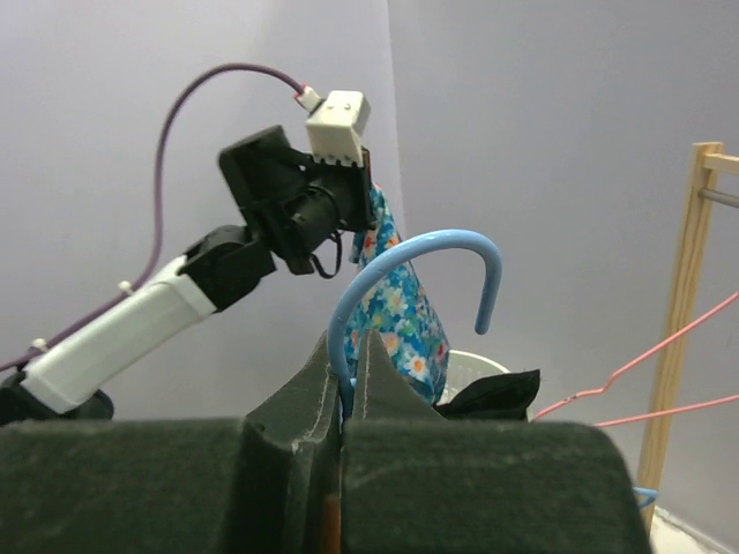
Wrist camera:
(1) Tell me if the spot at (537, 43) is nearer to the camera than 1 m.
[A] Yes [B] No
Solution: A
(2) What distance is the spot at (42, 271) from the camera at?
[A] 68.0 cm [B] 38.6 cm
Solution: A
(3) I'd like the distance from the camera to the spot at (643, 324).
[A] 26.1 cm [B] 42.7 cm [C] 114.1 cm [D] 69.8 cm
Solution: D
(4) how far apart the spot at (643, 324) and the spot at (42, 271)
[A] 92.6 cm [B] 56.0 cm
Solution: A
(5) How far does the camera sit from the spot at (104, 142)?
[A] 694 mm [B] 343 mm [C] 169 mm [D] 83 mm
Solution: A
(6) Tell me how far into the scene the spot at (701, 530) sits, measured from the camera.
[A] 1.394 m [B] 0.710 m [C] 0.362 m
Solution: B
